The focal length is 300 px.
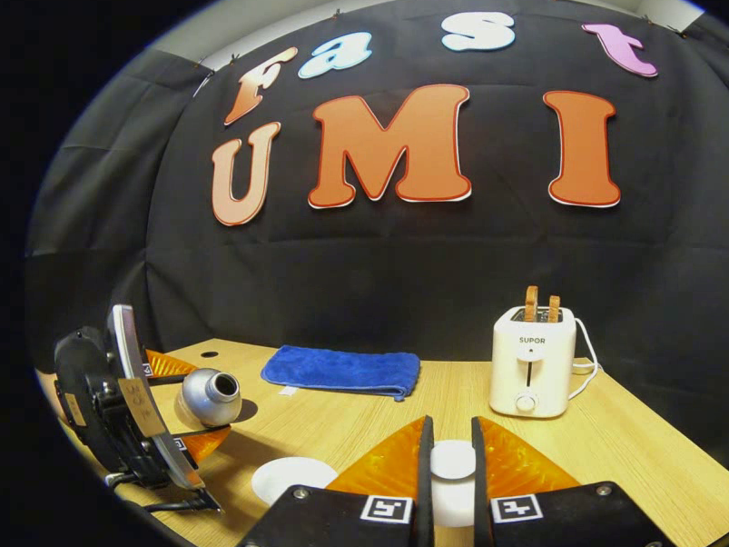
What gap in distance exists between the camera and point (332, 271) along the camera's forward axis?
68.6 centimetres

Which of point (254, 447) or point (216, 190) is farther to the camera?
point (216, 190)

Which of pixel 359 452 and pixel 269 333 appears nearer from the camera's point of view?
pixel 359 452

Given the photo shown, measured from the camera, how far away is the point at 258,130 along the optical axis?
72.1 centimetres

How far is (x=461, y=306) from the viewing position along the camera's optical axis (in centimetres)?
58.2

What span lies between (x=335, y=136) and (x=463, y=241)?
0.421 meters

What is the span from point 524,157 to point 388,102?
0.347 meters

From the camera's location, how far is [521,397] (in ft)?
1.106

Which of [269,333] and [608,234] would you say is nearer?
[608,234]

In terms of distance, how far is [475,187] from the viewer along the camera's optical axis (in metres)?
0.530

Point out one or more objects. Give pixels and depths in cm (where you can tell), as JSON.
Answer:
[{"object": "folded blue towel", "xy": [341, 371], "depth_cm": 59.0}, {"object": "pale wooden table", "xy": [645, 465], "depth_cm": 13.7}, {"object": "cream toaster", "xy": [534, 363], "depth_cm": 33.1}, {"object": "teacup lid", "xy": [453, 458]}]

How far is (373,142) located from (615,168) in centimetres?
52.8

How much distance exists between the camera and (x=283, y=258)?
0.733 metres

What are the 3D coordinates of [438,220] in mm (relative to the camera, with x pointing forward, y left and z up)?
(572, -148, 125)

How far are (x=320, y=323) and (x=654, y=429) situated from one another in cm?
73.8

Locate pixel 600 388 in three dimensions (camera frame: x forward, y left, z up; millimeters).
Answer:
(358, -416, -242)

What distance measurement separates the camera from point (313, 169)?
666 mm

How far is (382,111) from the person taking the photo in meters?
0.584
